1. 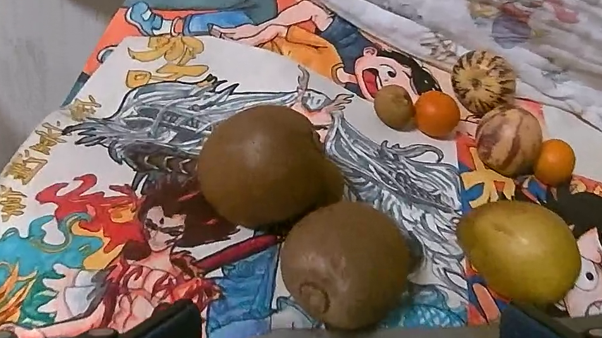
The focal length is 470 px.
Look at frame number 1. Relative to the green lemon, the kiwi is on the left in the image.
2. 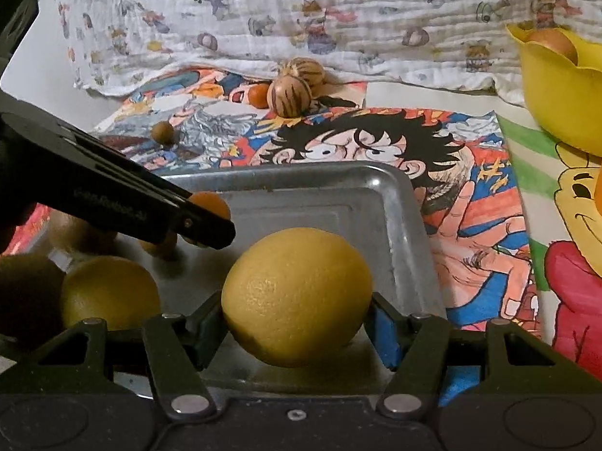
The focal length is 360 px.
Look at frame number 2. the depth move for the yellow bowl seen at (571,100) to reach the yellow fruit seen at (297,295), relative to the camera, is closer
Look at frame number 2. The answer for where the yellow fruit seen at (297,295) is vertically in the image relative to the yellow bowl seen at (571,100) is down.
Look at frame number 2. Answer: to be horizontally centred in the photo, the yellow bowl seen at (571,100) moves left.
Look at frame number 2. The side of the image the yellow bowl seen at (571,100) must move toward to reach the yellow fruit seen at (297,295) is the left.
